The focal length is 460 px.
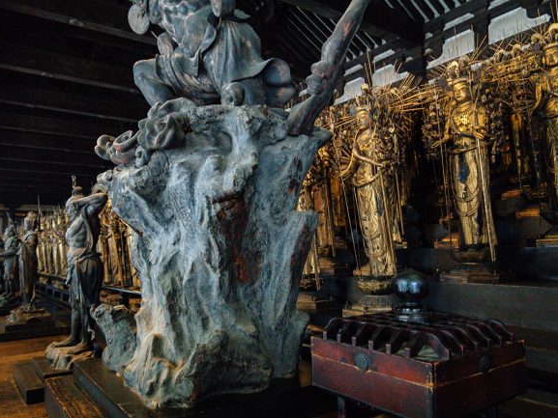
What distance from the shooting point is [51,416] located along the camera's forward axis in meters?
2.00

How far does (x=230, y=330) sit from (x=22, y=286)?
475 centimetres

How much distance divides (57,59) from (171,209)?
4808 mm

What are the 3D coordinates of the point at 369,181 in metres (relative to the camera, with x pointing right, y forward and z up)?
(0.71, 3.59, 0.22)

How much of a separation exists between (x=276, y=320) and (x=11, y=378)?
2352mm

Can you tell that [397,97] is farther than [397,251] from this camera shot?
No

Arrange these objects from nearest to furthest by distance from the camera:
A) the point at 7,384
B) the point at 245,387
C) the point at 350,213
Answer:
the point at 245,387 → the point at 7,384 → the point at 350,213

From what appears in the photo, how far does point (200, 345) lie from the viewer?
1439 mm

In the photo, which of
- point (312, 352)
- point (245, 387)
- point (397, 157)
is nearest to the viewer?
point (312, 352)

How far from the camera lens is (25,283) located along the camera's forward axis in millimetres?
5305

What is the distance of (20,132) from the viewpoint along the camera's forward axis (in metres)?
7.57

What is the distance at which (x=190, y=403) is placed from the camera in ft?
4.59

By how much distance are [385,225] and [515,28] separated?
2.60 m

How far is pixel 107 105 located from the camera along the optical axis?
6748 mm

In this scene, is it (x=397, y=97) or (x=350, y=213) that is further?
(x=350, y=213)

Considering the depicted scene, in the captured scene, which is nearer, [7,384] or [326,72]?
[326,72]

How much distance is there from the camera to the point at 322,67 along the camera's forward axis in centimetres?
148

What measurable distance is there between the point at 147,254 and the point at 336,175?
9.58 feet

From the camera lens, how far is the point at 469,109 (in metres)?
3.30

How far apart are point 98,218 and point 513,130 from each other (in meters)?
3.65

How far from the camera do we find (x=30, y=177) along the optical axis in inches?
409

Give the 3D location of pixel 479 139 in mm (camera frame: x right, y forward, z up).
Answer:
(1426, 3279, 496)

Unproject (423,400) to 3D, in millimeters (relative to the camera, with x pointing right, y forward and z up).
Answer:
(303, 966, -403)
